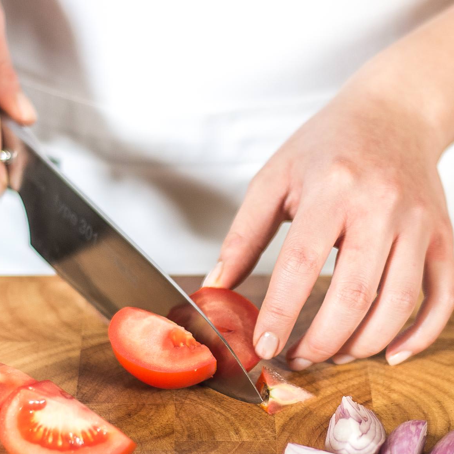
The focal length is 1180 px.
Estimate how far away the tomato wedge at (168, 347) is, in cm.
55.5
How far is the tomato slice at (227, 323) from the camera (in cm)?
56.8
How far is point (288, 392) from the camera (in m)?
0.568
